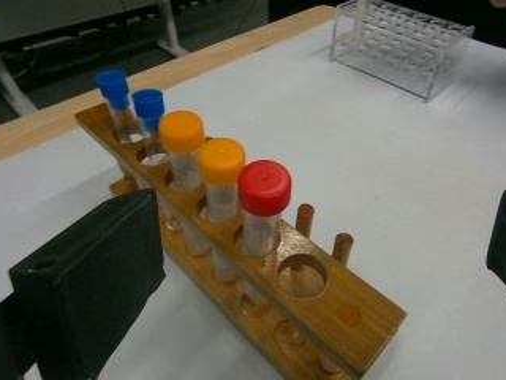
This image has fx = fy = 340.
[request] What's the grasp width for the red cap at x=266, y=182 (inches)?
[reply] 0.8 in
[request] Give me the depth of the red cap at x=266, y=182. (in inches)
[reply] 5.3 in
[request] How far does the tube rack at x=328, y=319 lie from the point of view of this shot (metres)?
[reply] 0.141 m
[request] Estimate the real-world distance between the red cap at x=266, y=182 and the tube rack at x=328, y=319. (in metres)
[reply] 0.062 m
